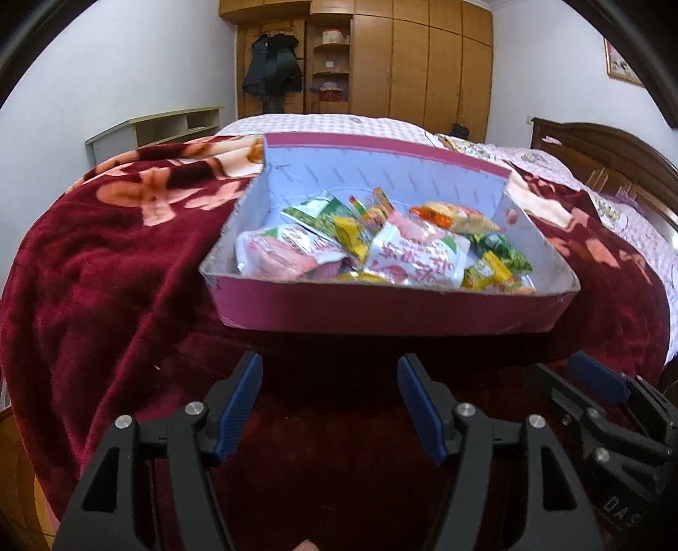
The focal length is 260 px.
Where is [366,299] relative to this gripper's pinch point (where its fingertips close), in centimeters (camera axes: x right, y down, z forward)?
(2.1, -3.0, 0.4)

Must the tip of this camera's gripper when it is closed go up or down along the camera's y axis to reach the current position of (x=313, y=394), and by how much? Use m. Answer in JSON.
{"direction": "down", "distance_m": 0.027}

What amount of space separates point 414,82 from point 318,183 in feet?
9.21

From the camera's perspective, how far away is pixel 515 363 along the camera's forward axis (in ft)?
0.51

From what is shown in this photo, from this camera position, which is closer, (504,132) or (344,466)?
(344,466)

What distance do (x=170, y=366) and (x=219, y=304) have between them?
2.21 inches

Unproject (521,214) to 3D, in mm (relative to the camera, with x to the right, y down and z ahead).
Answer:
(211, -82, 214)

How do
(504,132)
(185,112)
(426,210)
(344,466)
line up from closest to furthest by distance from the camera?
(344,466) < (426,210) < (185,112) < (504,132)

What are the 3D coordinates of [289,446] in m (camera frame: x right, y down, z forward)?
(-0.021, 0.085, 0.122)

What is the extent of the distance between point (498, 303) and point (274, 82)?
324.2 centimetres

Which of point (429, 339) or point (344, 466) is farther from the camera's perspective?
point (429, 339)

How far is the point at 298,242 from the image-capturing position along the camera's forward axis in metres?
0.18

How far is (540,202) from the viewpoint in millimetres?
440

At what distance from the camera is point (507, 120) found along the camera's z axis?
5.639 ft

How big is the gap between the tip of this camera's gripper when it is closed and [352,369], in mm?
33

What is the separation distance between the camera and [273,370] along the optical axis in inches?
5.95

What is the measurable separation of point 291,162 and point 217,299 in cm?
16.3

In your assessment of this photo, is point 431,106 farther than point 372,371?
Yes

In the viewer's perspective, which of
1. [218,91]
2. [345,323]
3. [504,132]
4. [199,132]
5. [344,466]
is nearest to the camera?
[344,466]

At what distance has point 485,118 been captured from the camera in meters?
2.05

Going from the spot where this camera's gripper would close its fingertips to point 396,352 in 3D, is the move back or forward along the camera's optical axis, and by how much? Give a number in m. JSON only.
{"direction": "forward", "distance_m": 0.031}

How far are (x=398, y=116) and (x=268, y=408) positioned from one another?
9.611 feet

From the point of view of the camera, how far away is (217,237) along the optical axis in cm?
21.3

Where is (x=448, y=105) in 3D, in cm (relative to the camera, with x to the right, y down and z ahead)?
(130.6, -199.1, 204.9)

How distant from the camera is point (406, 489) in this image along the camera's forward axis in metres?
0.10

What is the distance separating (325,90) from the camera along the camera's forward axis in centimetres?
229.4

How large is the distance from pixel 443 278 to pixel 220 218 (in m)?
0.20
